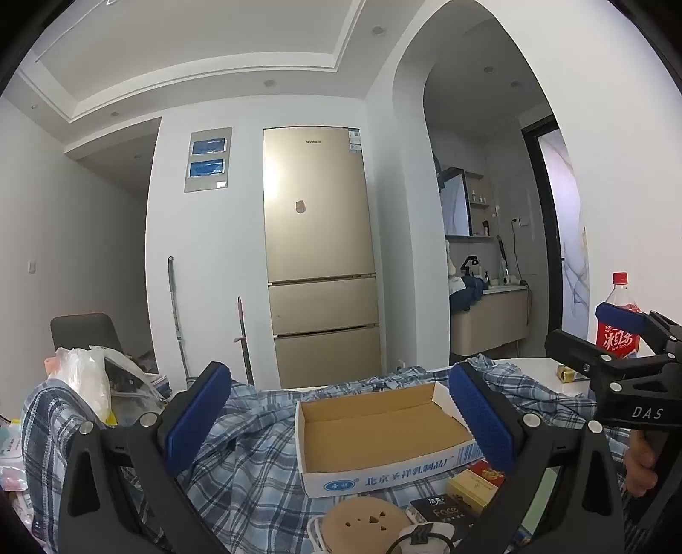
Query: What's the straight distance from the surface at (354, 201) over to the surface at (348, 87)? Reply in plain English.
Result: distance from the surface at (354, 201) to the surface at (348, 87) is roughly 4.0 feet
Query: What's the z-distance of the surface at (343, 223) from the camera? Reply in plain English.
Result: The camera sees the surface at (343, 223) at a depth of 4.1 feet.
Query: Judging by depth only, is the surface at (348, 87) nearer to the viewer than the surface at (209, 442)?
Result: No.
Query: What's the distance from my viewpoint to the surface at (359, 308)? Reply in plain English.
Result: From the look of it, the surface at (359, 308) is 4.2 feet from the camera.
